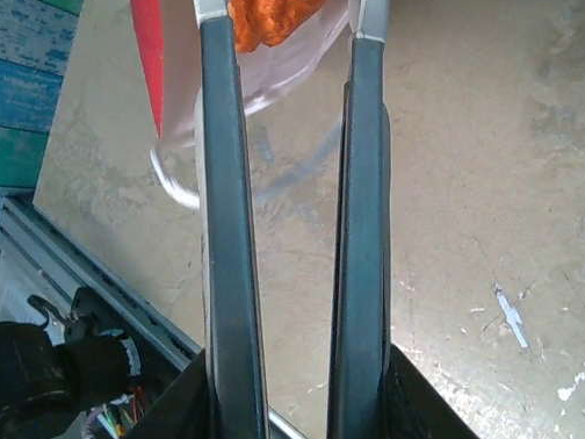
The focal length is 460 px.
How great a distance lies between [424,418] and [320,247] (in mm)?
267

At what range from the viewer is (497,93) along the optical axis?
0.265 m

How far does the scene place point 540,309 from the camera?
0.820 ft

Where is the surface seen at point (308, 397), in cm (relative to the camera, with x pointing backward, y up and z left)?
(-33.5, -13.0, -1.1)

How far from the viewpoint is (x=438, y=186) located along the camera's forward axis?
284mm

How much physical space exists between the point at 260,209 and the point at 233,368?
11.33 inches

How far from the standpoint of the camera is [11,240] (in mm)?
598

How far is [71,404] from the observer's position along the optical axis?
1.199 feet

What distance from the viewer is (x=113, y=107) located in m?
0.478

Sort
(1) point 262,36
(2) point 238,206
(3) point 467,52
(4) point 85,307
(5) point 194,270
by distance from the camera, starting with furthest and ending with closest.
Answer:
1. (4) point 85,307
2. (5) point 194,270
3. (3) point 467,52
4. (1) point 262,36
5. (2) point 238,206

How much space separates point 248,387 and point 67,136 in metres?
0.531

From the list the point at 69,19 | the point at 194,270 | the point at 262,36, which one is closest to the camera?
the point at 262,36

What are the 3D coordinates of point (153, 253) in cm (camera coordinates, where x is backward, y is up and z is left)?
(-43.5, -3.3, 13.2)

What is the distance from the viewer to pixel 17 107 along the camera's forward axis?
573mm

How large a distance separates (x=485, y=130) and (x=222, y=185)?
0.749 feet

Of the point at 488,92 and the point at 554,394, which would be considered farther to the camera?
the point at 488,92

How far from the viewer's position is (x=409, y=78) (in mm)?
295

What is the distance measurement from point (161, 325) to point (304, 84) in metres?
0.258

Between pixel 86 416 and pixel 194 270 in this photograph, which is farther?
pixel 86 416

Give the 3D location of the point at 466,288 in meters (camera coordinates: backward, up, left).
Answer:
(-0.273, -0.041, -0.104)

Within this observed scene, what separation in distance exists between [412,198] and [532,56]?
10.5 cm

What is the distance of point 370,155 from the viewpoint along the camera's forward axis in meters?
0.086

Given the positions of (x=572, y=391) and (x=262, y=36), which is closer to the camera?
(x=262, y=36)
